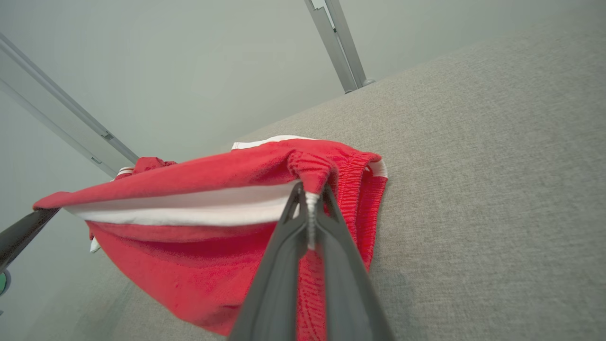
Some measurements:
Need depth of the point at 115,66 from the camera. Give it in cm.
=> ~76.8 cm
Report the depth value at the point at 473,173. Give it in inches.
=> ~6.6 in
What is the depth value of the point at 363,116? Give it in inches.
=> ~11.5 in
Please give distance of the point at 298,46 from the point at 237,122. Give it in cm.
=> ~34.8 cm
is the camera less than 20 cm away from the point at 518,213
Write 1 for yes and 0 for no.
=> 1
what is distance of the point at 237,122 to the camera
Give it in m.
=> ~0.848 m
